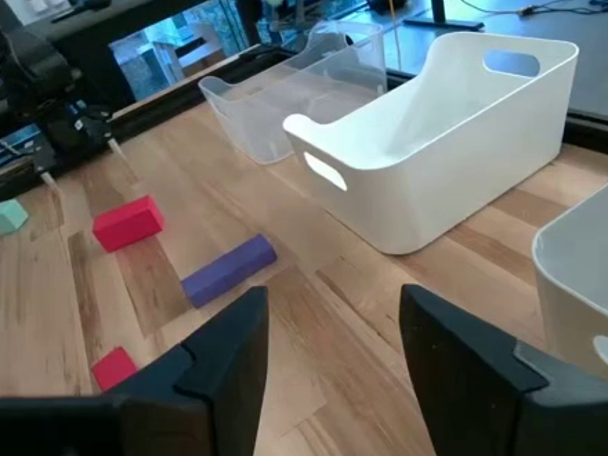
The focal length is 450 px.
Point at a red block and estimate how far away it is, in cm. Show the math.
Pixel: (130, 223)
Edge pixels: (95, 237), (158, 211)
Size in the image = √((158 − 95)² + (237 − 211)²) = 68 px
True size ≈ 6.6 cm
Distance = focal length × true size ÷ size in the image = 450 × 6.6 ÷ 68 = 43.7 cm
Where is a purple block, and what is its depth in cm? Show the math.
Pixel: (225, 272)
Edge pixels: (188, 295), (269, 245)
Size in the image = √((269 − 188)² + (295 − 245)²) = 95 px
True size ≈ 7.4 cm
Distance = focal length × true size ÷ size in the image = 450 × 7.4 ÷ 95 = 35.1 cm
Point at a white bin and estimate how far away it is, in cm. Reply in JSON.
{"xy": [413, 162], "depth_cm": 27.2}
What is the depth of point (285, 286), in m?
0.335
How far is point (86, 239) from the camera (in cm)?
48.7
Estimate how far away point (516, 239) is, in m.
0.302
